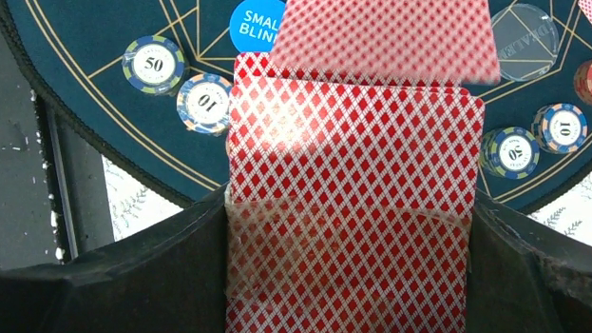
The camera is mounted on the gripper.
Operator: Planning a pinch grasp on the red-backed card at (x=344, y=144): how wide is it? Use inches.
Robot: 1.2in.
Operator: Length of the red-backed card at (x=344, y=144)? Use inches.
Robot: 2.6in.
